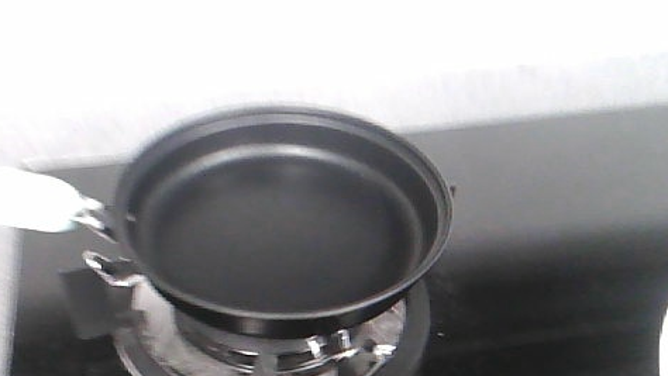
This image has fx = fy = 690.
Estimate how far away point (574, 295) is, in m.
0.41
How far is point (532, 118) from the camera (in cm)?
55.7
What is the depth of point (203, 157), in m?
0.39
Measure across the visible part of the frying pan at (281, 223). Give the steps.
Actual size: about 17.0 cm
Edges: (83, 223), (448, 223)
Apparent size = 448 - 83 = 365 px
